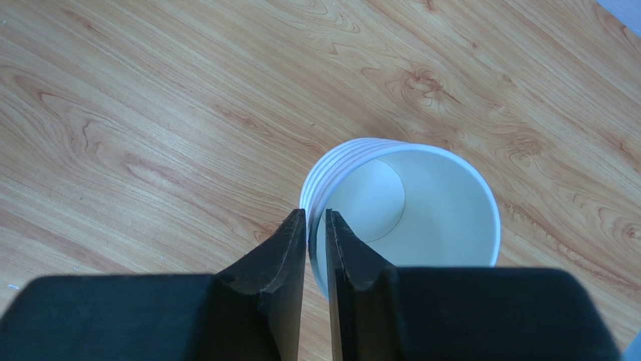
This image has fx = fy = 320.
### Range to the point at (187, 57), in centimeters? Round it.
27

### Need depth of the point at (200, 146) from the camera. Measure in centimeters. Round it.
28

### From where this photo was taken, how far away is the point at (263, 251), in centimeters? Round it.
9

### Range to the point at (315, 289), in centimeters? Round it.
31

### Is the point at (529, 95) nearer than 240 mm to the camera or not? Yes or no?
no

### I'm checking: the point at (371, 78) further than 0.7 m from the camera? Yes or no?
no

